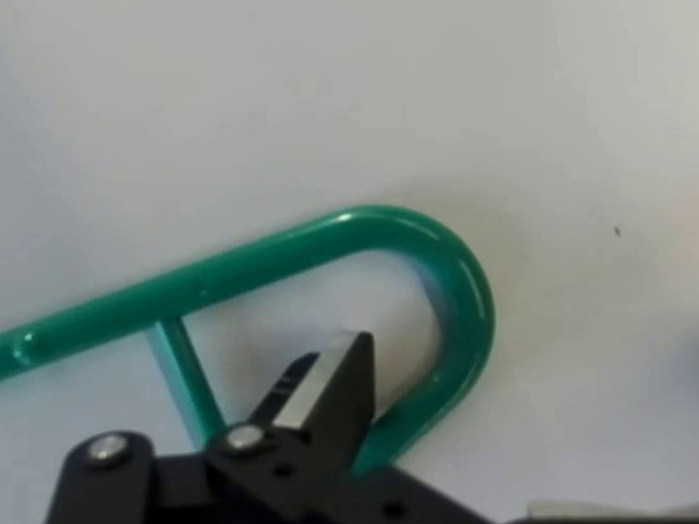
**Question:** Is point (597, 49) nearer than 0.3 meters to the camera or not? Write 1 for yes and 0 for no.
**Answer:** 1

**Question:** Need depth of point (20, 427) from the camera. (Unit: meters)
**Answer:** 0.157 meters.

